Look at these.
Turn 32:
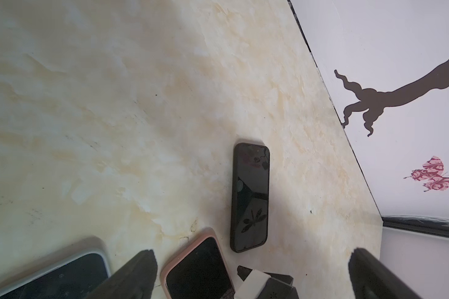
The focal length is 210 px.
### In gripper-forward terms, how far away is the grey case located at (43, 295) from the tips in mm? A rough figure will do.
Approximately 32 millimeters

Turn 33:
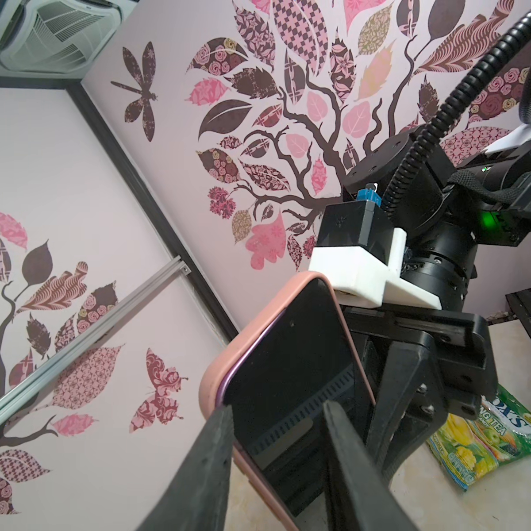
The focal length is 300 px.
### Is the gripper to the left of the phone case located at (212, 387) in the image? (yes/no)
No

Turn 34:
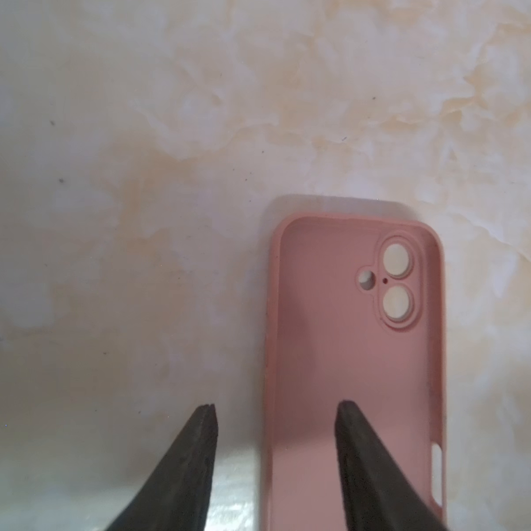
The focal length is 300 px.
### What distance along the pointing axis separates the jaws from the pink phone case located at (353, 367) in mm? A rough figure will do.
Approximately 29 millimeters

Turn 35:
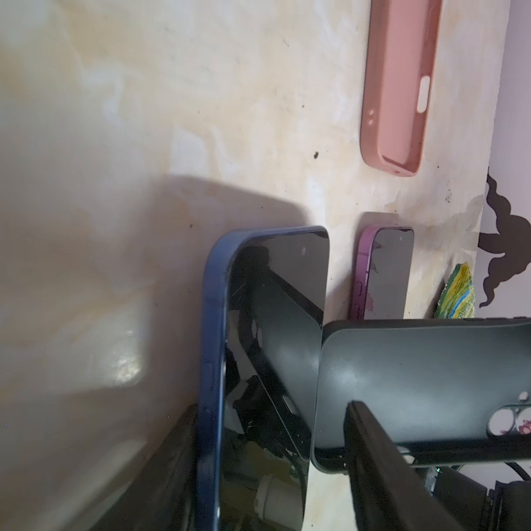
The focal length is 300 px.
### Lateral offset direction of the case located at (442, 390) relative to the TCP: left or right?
Right

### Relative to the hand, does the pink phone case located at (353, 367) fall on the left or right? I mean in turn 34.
Right

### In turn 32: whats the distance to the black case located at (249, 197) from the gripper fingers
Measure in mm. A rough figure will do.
Approximately 226 millimeters

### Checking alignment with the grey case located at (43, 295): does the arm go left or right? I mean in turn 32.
Left

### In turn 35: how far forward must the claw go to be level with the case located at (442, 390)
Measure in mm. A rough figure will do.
Approximately 54 millimeters

